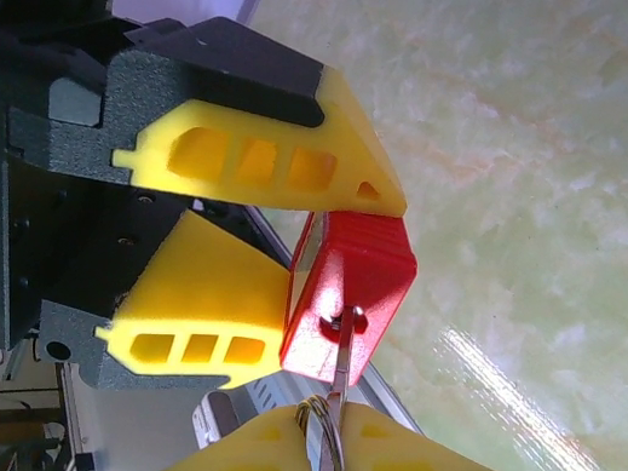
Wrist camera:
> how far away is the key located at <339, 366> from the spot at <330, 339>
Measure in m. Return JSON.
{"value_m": 0.012}
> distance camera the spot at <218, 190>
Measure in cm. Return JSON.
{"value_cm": 9.6}
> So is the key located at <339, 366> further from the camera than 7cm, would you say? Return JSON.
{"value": true}
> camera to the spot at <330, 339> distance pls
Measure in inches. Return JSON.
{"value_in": 4.2}
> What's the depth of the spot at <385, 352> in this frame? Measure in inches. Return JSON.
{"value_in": 13.4}
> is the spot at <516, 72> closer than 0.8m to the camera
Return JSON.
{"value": true}
